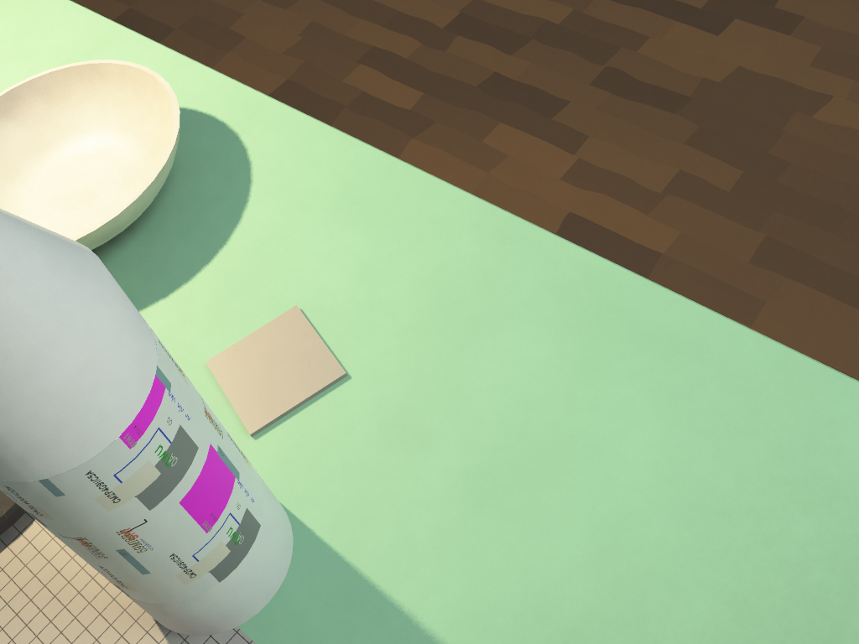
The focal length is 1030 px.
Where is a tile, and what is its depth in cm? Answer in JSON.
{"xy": [275, 370], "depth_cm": 53.4}
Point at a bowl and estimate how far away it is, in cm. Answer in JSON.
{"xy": [86, 147], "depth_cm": 67.3}
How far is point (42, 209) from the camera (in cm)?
64.8
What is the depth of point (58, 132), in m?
0.675
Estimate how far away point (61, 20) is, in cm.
77.7
